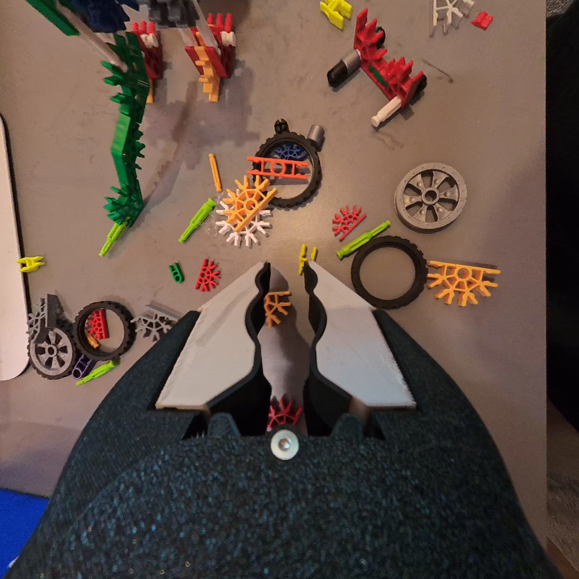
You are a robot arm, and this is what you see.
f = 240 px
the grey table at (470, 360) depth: 15 centimetres
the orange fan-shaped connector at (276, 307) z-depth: 16 centimetres
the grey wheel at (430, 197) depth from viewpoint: 15 centimetres
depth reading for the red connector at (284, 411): 16 centimetres
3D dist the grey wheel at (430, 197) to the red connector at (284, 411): 16 centimetres
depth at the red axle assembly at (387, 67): 14 centimetres
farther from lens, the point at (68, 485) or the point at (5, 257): the point at (5, 257)
